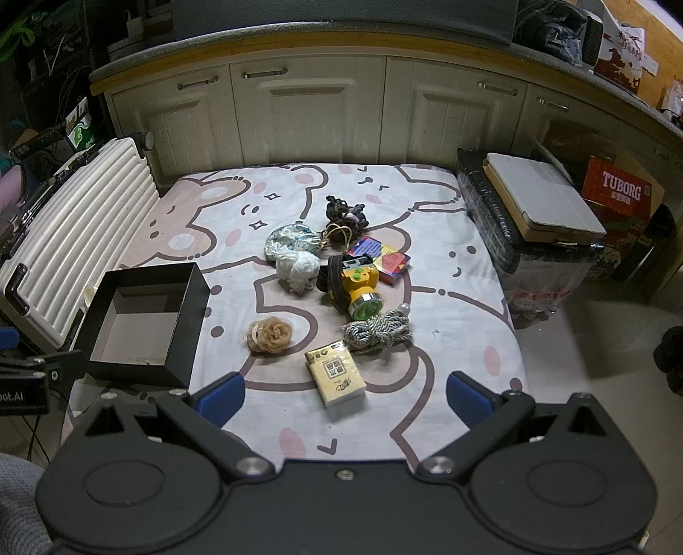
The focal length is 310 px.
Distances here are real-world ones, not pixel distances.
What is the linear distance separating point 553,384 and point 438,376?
0.367 metres

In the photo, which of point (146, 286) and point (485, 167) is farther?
point (485, 167)

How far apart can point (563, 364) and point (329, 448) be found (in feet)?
1.878

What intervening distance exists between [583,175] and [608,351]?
1.472 ft

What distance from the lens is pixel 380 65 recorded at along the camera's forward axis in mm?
555

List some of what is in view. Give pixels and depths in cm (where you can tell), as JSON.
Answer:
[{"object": "yellow headlamp", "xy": [357, 284], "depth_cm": 44.2}, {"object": "tan flower clip", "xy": [271, 335], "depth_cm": 41.2}, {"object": "yellow tissue pack", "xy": [337, 378], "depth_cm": 37.8}, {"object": "patterned pouch", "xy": [290, 239], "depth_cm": 51.6}, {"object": "red Tuborg carton", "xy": [619, 192]}, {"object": "twisted rope", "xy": [378, 331]}]

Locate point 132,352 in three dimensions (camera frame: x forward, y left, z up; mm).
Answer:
(415, 342, -90)

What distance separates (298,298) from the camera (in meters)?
0.483

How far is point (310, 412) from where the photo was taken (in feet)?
1.231

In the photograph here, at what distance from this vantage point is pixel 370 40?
0.492m

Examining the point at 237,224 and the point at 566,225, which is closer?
the point at 566,225

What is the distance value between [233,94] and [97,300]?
21.14 inches

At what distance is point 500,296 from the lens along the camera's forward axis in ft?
1.659

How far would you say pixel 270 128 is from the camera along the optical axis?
2.231ft

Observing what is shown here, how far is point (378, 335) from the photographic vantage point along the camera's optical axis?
1.329ft

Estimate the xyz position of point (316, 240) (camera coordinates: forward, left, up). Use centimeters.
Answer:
(51.7, 5.3, 9.1)

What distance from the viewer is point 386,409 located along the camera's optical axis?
1.251 ft

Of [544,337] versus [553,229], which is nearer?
[553,229]
